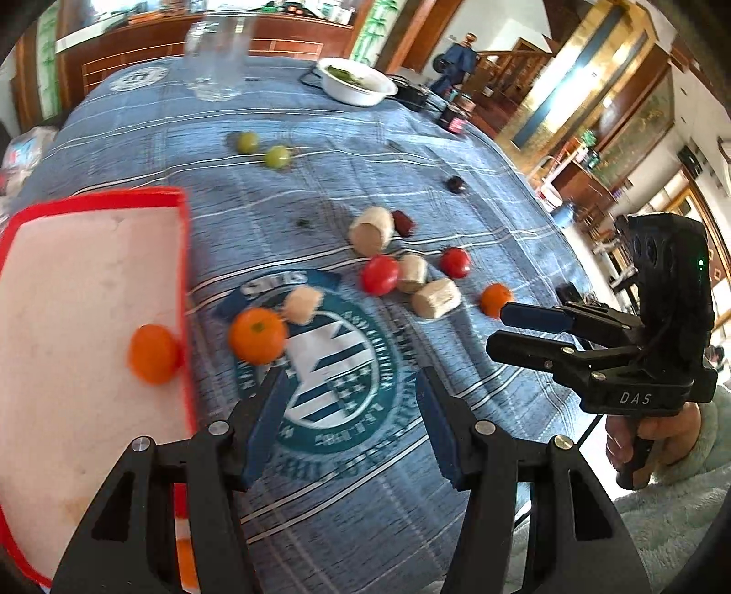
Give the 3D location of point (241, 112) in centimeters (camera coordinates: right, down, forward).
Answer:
(-15.5, -26.5, 31.1)

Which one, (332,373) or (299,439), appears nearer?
(299,439)

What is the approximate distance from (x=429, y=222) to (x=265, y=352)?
24.2 cm

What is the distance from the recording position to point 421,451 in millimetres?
182

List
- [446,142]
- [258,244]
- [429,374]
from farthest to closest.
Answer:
[446,142]
[258,244]
[429,374]

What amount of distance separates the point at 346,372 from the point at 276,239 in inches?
4.85

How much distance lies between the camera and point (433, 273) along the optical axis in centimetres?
25.8

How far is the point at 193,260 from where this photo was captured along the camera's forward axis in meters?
0.19

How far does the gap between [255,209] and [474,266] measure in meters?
0.24

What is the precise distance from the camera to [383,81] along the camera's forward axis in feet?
1.39

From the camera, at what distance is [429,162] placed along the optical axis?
1.289ft

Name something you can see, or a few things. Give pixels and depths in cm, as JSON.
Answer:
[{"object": "tray", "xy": [145, 285], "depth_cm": 16.4}, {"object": "red tomato", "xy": [379, 274], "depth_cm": 21.7}]

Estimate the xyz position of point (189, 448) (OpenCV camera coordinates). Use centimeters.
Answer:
(-4.6, 4.2, 6.2)

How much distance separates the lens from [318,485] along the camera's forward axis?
0.484ft

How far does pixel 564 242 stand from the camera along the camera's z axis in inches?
17.14

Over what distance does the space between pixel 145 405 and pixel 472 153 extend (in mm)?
620

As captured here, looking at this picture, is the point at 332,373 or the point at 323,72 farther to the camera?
the point at 323,72

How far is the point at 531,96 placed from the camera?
59.21 inches
